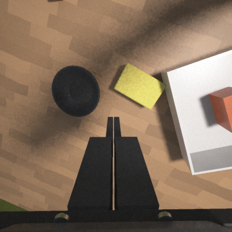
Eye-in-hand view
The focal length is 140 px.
Measure how far the sponge at [139, 86] sits above or below the gripper's centerline in the wrist view. I need it in cm. No need to be exact. -> Up by 2 centimeters.
Sighting down the gripper, is the bowl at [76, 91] within 3.8 centimeters of that line? (yes/no) -> No.
Is the bin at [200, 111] located at the right of the gripper, in this picture? (yes/no) -> Yes.
Report fingertip-to-block at [222, 107] range. I need it in cm. No need to be exact. -> 22 centimeters.
Given the gripper's current pointing direction, how far ahead of the fingertips is the bin? I need it in cm. No need to be exact. -> 13 centimeters.
